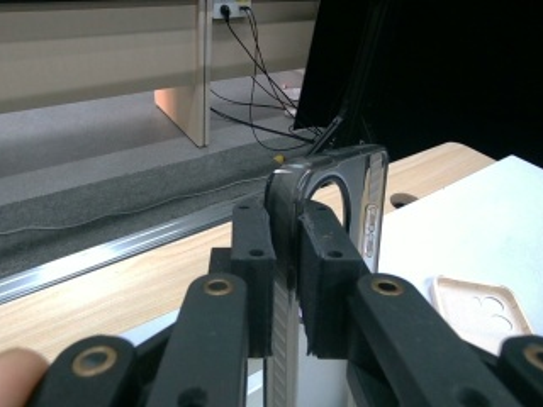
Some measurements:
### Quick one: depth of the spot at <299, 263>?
around 0.10 metres

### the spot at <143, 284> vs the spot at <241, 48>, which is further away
the spot at <241, 48>

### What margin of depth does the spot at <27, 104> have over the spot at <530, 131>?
around 0.21 metres

